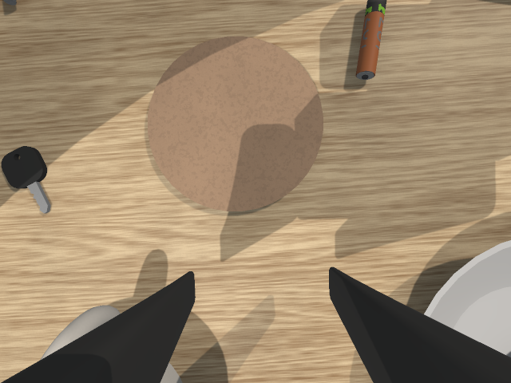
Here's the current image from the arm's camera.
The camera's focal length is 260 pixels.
- the key forward separation from fingertips along the tool axis: 1.3 in
- lateral correction for the key: Left
- fingertip-to-battery distance: 5.7 in
